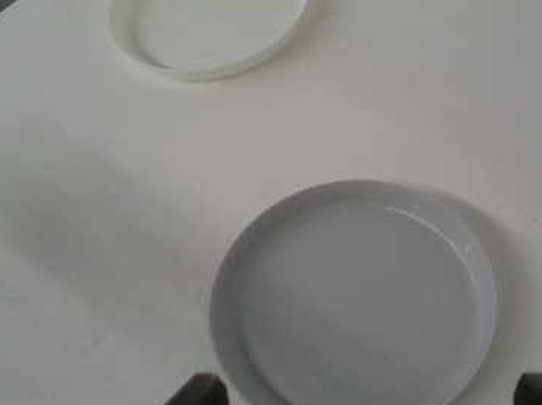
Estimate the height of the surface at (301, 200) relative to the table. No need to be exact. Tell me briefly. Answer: Its height is 2cm.
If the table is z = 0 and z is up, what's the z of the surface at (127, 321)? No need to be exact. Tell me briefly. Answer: Its height is 0cm.
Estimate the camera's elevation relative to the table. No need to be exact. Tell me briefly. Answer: The camera is at 40cm.
